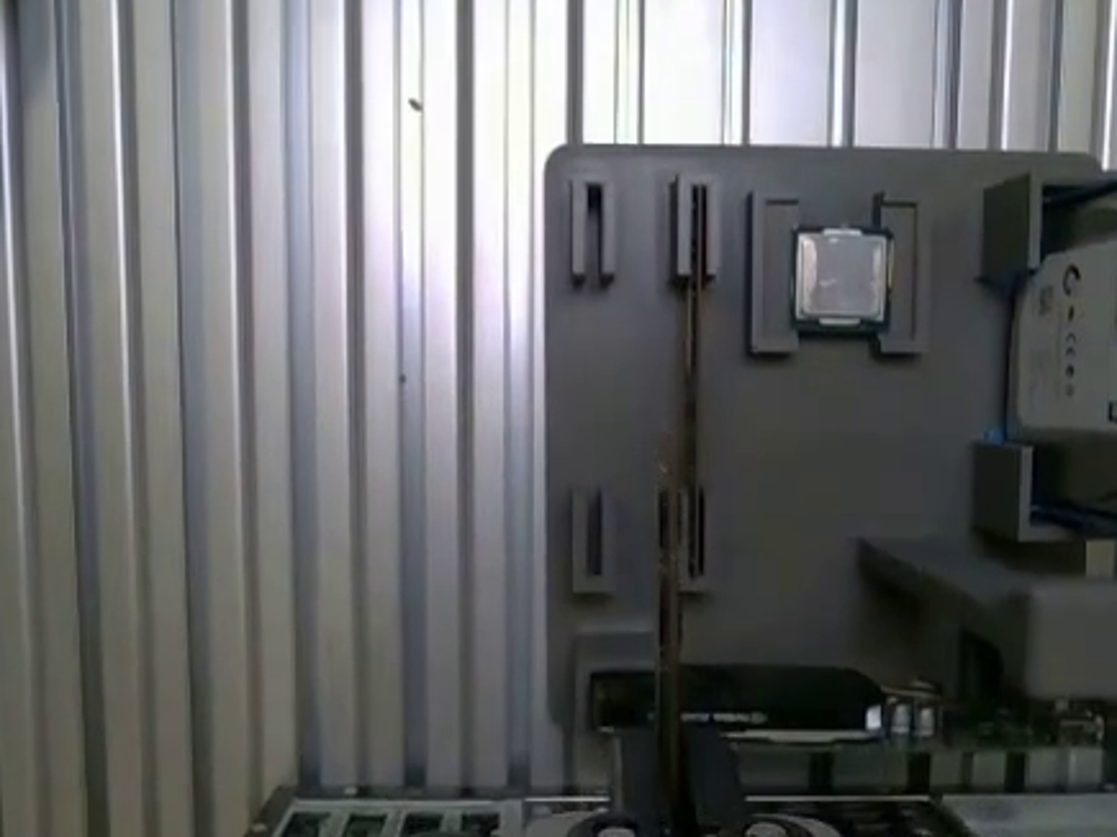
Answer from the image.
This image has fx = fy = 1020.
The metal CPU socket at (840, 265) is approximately 0.03m in width.
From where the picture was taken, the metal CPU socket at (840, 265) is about 0.36m away.
